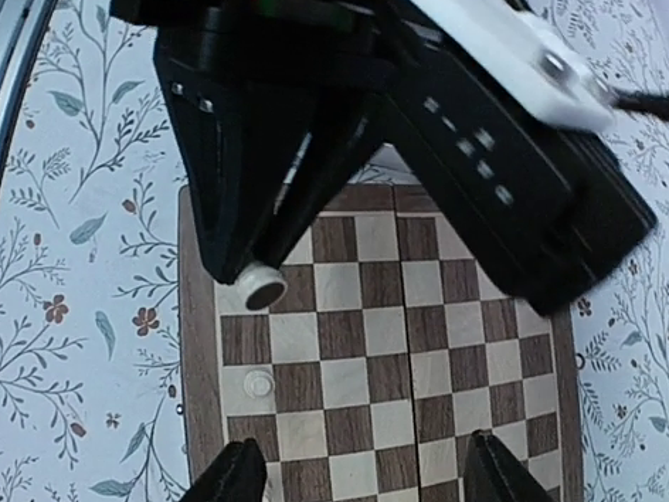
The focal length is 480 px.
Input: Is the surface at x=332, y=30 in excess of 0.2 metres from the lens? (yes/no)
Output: no
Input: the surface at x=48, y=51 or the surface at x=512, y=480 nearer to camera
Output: The surface at x=512, y=480 is nearer.
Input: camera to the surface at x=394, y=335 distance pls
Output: About 0.309 metres from the camera.
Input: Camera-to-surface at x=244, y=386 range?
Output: 0.280 metres from the camera.
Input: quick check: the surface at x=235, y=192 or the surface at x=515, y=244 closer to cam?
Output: Pretty sure it's the surface at x=515, y=244.
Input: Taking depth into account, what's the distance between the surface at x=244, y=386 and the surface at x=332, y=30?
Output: approx 0.226 metres
